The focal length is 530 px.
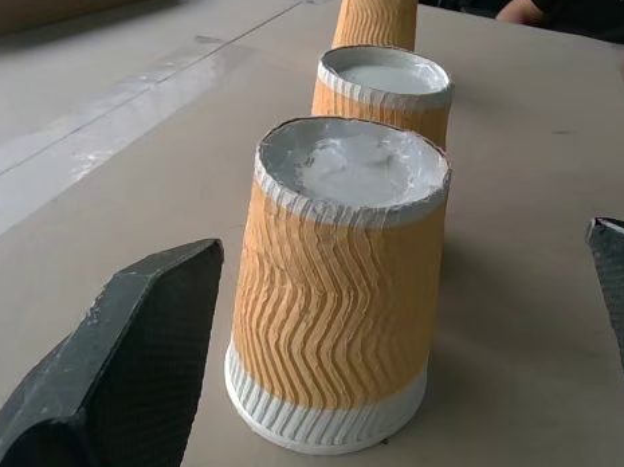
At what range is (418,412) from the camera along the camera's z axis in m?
0.173

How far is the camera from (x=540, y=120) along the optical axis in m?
0.376

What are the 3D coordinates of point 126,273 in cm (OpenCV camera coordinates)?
(-2.6, 0.6, 7.9)

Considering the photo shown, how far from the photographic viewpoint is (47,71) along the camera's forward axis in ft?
1.188

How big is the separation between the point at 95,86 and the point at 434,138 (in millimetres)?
246

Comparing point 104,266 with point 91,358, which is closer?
point 91,358

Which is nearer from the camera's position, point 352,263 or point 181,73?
point 352,263

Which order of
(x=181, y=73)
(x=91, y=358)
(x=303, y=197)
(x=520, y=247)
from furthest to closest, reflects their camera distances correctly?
(x=181, y=73) → (x=520, y=247) → (x=303, y=197) → (x=91, y=358)

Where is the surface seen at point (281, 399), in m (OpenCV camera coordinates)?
(-0.009, 0.048, 0.156)

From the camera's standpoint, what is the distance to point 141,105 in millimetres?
336

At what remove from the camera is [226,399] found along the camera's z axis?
17.1 cm

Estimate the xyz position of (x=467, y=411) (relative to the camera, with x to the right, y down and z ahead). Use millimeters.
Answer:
(52, 60, 174)

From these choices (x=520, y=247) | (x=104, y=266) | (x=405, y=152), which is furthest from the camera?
(x=520, y=247)

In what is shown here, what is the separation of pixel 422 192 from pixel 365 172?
1.6 cm

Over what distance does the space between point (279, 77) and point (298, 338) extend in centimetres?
28.9

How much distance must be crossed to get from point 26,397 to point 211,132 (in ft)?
0.875

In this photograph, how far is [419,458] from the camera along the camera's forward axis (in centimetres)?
16.0

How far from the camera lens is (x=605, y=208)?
11.22 inches

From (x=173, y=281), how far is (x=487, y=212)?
0.224m

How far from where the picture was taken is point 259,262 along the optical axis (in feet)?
0.479

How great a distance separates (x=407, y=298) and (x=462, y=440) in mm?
58

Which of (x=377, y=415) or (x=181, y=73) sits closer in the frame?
(x=377, y=415)

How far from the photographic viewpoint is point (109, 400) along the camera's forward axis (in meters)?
0.063
